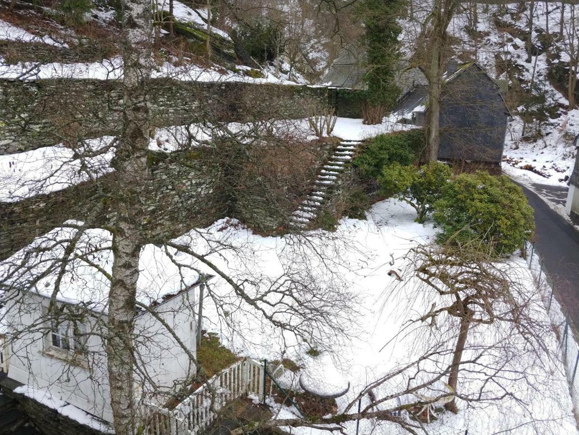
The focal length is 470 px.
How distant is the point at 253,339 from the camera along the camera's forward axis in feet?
28.8

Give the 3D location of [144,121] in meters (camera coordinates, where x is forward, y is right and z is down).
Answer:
(4.79, -1.49, -0.98)

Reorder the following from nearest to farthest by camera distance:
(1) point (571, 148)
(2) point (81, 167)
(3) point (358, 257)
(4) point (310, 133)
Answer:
1. (2) point (81, 167)
2. (3) point (358, 257)
3. (4) point (310, 133)
4. (1) point (571, 148)

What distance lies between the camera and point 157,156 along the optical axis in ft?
19.2

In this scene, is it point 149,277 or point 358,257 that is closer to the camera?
point 149,277

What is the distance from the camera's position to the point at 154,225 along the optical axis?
10.2m

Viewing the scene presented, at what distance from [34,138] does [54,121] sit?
5.00 ft

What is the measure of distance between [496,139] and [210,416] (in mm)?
15955

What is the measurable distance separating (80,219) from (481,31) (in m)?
36.8

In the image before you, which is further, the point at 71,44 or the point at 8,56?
the point at 8,56

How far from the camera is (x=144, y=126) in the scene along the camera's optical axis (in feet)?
15.9

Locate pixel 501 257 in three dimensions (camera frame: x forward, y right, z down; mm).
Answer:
(11648, 5295, 994)

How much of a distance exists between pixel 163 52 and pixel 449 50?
10.2 metres

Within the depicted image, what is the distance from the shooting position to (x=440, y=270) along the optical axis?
6.35m

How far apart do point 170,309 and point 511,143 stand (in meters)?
27.4

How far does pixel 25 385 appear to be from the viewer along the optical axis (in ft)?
24.4

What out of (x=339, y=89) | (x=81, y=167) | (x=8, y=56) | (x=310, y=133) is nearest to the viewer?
(x=81, y=167)

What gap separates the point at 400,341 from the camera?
853cm

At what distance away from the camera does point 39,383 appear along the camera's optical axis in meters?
7.23

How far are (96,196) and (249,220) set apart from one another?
270 inches

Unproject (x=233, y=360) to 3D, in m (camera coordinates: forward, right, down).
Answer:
(8.26, -0.99, 2.53)

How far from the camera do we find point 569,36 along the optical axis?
29484 millimetres

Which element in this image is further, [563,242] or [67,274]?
[563,242]
